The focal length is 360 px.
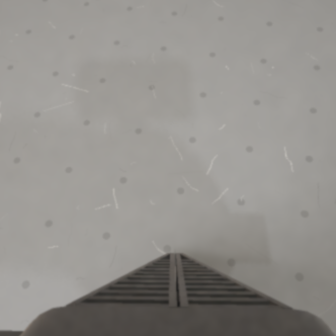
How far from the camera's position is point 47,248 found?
16.8 centimetres

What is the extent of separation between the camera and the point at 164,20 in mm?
229

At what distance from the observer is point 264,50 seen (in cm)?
21.3

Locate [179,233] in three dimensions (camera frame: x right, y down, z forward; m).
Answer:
(0.005, 0.030, 0.167)

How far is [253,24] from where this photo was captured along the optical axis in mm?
223

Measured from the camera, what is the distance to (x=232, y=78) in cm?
20.5

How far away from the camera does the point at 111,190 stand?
0.587 ft

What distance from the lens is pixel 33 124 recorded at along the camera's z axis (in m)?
0.200

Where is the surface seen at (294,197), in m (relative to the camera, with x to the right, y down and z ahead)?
(0.059, 0.014, 0.171)

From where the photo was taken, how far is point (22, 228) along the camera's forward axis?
0.173m

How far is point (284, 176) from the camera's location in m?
0.176

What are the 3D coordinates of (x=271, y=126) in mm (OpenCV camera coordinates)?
(54, -21, 190)
